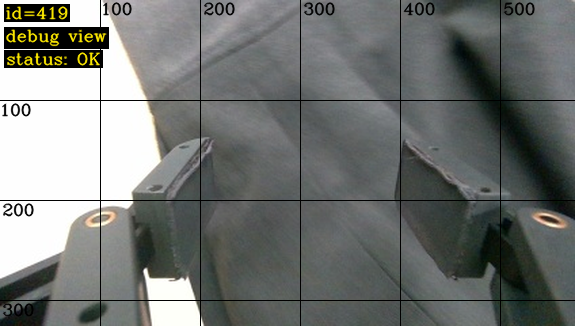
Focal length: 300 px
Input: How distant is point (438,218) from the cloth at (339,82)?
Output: Around 13.5 centimetres
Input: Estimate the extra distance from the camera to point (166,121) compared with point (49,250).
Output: Around 5.0 centimetres
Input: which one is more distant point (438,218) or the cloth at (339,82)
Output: The cloth at (339,82)
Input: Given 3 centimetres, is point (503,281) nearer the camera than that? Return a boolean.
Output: False
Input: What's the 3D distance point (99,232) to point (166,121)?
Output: Around 13.6 centimetres
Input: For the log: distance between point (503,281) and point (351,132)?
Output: Around 12.8 centimetres
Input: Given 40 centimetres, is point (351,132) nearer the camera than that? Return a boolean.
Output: True
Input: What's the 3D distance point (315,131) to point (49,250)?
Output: Around 15.1 centimetres
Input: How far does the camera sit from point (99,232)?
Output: Around 6.2 centimetres
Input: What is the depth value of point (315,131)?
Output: Around 18.7 centimetres
